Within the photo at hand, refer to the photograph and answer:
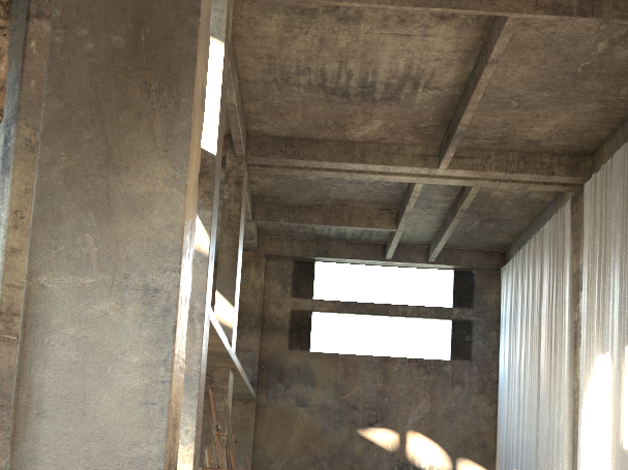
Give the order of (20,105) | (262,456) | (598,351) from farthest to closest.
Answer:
(262,456)
(598,351)
(20,105)

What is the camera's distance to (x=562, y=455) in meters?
21.3

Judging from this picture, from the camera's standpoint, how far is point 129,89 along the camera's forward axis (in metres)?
6.82

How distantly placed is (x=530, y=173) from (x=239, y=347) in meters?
12.1

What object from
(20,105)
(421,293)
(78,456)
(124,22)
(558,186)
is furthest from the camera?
(421,293)

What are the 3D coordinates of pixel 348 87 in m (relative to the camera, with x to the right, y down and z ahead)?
(0.69, -2.95, 18.98)

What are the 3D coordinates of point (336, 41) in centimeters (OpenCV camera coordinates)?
(41, -347, 1713)

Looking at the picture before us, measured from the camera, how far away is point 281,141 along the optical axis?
71.5 ft

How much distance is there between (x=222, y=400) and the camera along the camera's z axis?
66.2ft

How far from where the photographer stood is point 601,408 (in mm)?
18858

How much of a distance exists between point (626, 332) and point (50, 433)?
14125mm

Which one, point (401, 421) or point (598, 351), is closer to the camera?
point (598, 351)

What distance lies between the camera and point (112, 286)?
6.44m

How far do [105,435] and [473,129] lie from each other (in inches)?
623

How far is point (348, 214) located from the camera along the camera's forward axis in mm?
27006

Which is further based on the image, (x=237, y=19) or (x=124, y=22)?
(x=237, y=19)

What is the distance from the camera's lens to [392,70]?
18.1m

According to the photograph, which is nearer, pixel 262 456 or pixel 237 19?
pixel 237 19

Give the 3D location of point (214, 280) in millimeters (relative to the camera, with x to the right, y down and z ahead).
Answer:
(-3297, 1518, 30236)

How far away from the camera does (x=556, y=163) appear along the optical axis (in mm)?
21774

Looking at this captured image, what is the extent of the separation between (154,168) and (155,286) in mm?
865

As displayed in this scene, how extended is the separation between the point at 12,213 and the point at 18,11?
6.08ft

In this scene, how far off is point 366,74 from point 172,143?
1207 centimetres
